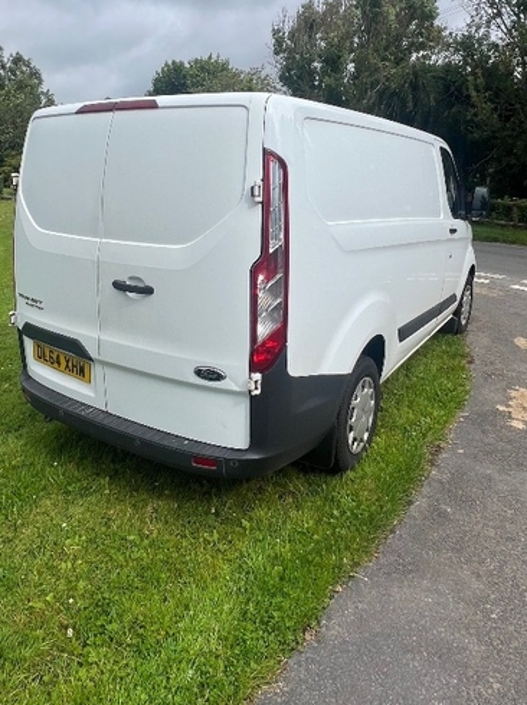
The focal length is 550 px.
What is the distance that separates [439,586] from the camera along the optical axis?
2.63 meters

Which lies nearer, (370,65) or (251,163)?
(251,163)

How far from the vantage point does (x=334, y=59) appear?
25.2 m

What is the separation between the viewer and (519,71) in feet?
66.4

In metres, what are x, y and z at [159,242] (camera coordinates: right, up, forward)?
(-0.49, 0.52, 2.52)

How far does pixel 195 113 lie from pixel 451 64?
77.4 ft

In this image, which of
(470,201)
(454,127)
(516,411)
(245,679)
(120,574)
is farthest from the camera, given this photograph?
(454,127)

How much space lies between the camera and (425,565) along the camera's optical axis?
2.76 m

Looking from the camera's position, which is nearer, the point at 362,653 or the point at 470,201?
the point at 362,653

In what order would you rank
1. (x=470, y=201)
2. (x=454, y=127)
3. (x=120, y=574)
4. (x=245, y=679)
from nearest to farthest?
(x=245, y=679) → (x=120, y=574) → (x=470, y=201) → (x=454, y=127)

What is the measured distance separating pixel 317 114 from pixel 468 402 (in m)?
2.84

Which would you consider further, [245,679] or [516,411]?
[516,411]

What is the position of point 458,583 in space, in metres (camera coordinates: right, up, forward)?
(0.86, -0.99, 2.65)

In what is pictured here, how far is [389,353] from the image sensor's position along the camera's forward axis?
147 inches

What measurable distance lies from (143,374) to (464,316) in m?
4.78

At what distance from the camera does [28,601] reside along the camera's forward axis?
240 centimetres

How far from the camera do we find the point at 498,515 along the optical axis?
10.3 ft

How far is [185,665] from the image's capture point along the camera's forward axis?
6.99 feet

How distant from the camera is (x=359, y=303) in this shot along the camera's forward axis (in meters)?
3.10

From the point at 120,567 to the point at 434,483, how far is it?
185 centimetres

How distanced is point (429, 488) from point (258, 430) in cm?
134

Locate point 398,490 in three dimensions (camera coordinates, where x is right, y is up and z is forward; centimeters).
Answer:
(75, -75, 328)

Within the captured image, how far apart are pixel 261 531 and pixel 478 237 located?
16646mm
